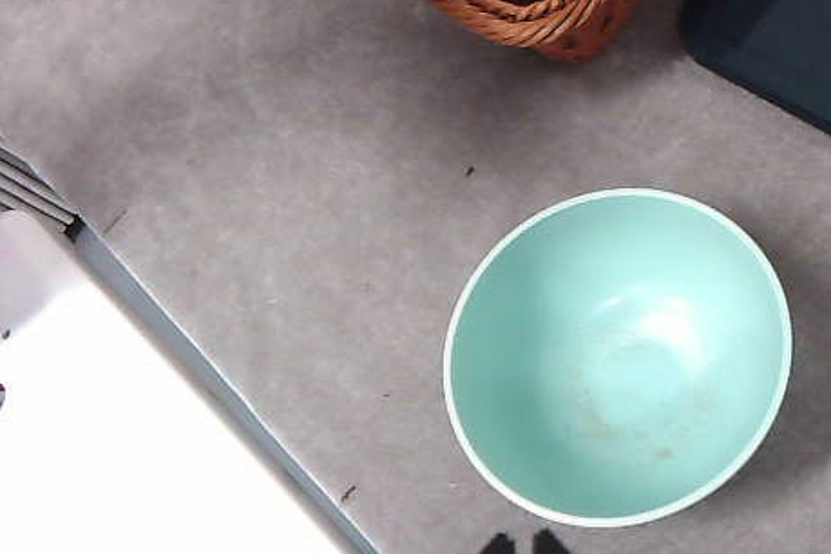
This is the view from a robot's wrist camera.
- For a two-finger grasp, how wide is the bowl located at (x=618, y=357)?
- My estimate is 12.0 centimetres.
- How far is the bowl located at (x=618, y=357) from where the picture was taken?
- 33.2 centimetres or so.
